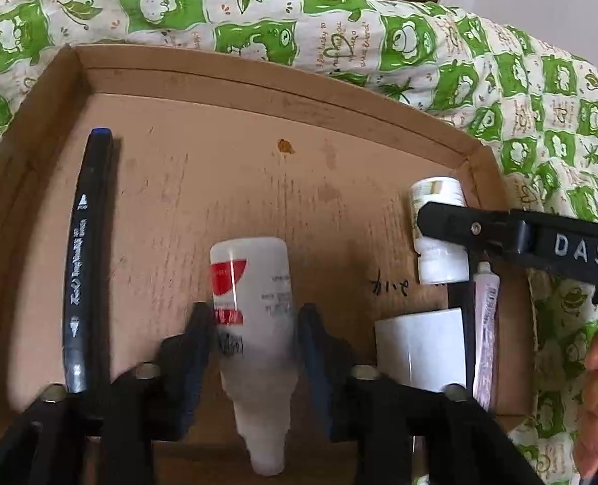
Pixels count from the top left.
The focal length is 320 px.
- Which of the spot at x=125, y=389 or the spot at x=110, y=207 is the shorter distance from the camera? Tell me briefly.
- The spot at x=125, y=389.
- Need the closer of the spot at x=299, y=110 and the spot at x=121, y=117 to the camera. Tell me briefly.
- the spot at x=121, y=117
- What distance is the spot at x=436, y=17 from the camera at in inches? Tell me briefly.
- Around 6.6 inches.
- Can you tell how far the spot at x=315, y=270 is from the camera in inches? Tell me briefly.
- 6.2 inches, roughly.
